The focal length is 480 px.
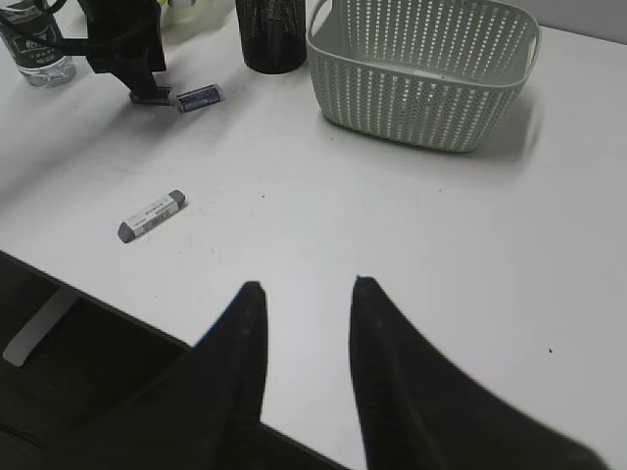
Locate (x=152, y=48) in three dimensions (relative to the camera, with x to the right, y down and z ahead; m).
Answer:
(-0.157, -0.162, 0.466)

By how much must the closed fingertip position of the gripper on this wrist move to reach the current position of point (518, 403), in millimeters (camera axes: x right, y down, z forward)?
(138, 100, 204)

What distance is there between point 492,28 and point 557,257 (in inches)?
9.76

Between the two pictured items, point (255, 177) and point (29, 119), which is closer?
point (255, 177)

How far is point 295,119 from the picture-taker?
0.51 m

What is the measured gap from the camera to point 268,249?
0.41 metres

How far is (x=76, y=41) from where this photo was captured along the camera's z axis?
1.481ft

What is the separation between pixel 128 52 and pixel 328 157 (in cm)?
20.8

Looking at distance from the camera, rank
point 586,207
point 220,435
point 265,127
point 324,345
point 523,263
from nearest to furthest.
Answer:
point 220,435
point 324,345
point 523,263
point 586,207
point 265,127

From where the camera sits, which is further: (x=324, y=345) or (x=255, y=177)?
(x=255, y=177)

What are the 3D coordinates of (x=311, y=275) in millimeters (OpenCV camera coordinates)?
(-3, 48, 389)

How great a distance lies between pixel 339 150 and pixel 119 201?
213mm

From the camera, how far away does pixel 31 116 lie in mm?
515

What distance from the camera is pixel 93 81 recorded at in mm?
551

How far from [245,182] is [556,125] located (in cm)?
32.2

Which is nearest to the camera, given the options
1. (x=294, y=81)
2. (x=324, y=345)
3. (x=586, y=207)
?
(x=324, y=345)

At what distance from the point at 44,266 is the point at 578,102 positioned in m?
0.54

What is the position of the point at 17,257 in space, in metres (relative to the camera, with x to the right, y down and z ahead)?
(-0.250, 0.034, 0.407)

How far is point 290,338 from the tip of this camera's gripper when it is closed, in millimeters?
245

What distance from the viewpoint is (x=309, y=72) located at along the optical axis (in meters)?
0.56

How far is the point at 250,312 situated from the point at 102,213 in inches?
14.94

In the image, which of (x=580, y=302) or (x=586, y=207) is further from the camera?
(x=586, y=207)

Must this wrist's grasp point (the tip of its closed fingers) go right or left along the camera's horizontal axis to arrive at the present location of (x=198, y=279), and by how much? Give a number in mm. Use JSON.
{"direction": "left", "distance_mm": 93}

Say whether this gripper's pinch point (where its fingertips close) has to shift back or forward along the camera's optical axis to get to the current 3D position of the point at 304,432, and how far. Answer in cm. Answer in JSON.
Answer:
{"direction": "forward", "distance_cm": 19.6}

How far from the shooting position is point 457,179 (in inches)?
17.82

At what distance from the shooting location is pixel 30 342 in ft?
3.44

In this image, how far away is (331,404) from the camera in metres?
0.33
